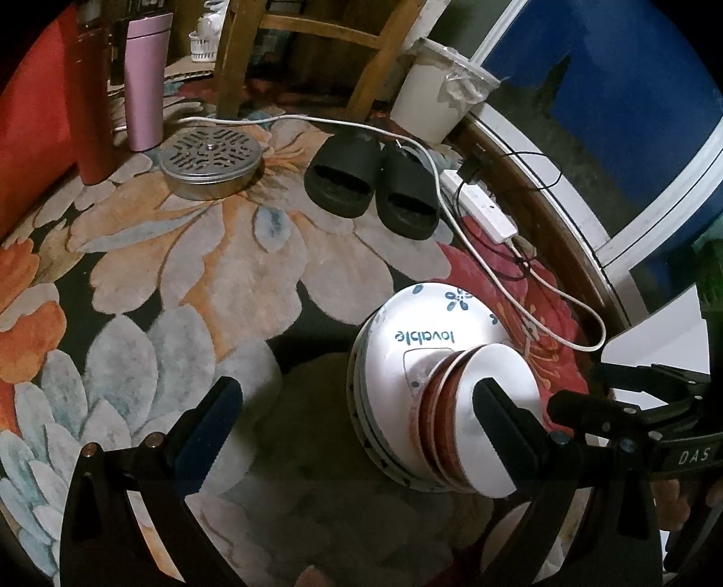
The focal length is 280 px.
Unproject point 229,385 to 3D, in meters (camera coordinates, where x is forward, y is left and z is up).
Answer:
(0.099, 0.052, -0.034)

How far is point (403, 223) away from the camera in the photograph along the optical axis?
357mm

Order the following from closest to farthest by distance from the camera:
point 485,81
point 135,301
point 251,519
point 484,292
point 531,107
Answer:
point 251,519 < point 135,301 < point 484,292 < point 485,81 < point 531,107

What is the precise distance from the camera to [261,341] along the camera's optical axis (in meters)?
0.236

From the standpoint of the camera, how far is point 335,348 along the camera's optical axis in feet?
0.855

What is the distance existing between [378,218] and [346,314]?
6.47 inches

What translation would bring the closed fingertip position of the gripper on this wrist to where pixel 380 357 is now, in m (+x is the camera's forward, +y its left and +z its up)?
(0.100, -0.017, -0.013)

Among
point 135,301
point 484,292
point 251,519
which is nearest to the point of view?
point 251,519

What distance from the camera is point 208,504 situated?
0.150m

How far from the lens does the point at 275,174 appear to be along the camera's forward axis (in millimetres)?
348

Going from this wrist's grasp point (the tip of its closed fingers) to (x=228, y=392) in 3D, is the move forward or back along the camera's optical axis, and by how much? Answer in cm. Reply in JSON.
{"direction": "back", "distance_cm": 3.4}

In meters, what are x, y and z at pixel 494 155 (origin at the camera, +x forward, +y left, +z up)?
(0.593, -0.347, 0.378)

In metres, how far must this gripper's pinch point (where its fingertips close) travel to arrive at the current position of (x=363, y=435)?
0.097

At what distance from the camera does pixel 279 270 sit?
278 mm

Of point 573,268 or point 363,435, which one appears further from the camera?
point 573,268

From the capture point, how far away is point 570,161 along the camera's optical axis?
17.89 inches

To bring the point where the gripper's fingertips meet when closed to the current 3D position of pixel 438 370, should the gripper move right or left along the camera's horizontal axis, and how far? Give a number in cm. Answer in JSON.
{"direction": "right", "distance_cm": 5.4}

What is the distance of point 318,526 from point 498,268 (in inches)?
17.74

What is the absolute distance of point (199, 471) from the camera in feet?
0.220

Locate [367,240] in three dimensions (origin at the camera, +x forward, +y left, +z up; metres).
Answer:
(0.347, -0.009, 0.077)

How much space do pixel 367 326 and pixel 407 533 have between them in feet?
0.660

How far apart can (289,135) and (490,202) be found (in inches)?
16.29

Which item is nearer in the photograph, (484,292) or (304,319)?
(304,319)

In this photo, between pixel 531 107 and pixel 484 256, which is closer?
pixel 484 256

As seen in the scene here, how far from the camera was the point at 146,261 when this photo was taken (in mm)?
222

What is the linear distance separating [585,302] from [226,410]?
0.686 meters

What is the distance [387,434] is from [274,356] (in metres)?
0.119
